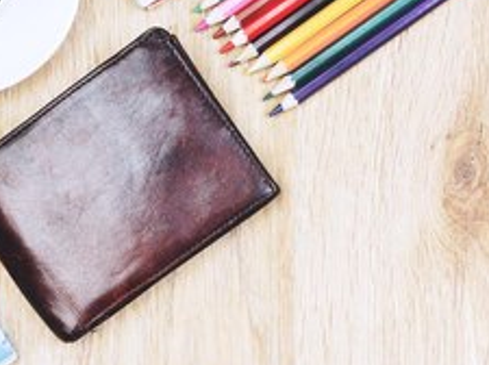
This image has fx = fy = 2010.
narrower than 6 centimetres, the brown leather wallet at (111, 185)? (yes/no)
No
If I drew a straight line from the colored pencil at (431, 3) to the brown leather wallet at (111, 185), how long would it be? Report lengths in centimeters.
Roughly 16.8 centimetres
